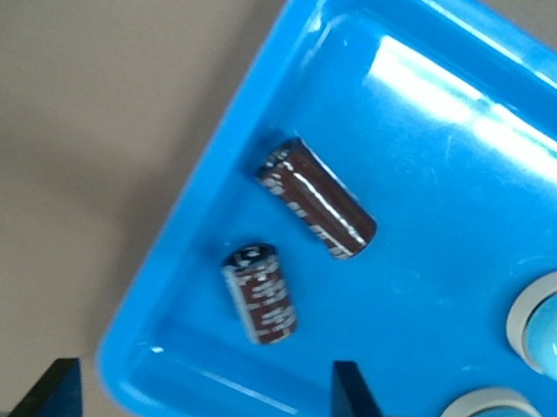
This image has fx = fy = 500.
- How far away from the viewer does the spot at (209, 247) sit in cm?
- around 27.1cm
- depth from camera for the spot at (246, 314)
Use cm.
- around 25.6cm
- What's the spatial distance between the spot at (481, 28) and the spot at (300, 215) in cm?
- around 11.5cm
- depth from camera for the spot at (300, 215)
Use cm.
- around 24.3cm
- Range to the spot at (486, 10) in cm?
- around 22.1cm
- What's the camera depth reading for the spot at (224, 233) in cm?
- around 26.9cm
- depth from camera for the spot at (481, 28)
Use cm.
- around 22.4cm
